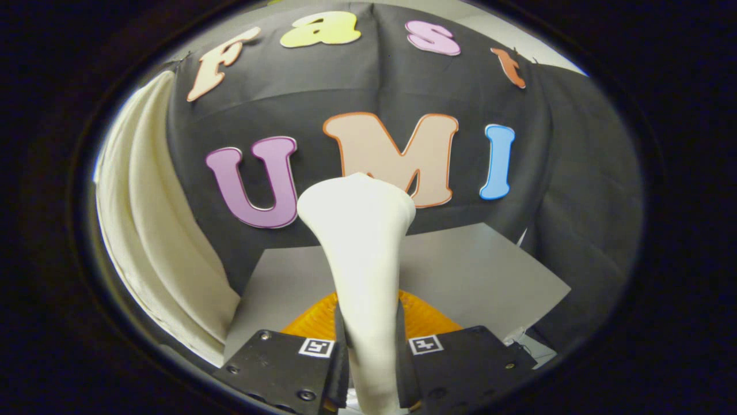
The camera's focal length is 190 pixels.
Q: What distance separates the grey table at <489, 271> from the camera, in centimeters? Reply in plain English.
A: The grey table at <489, 271> has a depth from the camera of 30.3 cm.
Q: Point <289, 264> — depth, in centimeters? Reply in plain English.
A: Looking through the camera, point <289, 264> is about 36.7 cm away.
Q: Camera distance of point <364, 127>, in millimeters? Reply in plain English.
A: Point <364, 127> lies at roughly 385 mm from the camera.
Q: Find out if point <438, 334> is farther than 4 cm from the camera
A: yes
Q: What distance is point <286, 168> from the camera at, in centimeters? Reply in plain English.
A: The estimated depth of point <286, 168> from the camera is 40.5 cm.
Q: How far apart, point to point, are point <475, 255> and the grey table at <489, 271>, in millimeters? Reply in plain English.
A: Point <475, 255> and the grey table at <489, 271> are 65 mm apart.
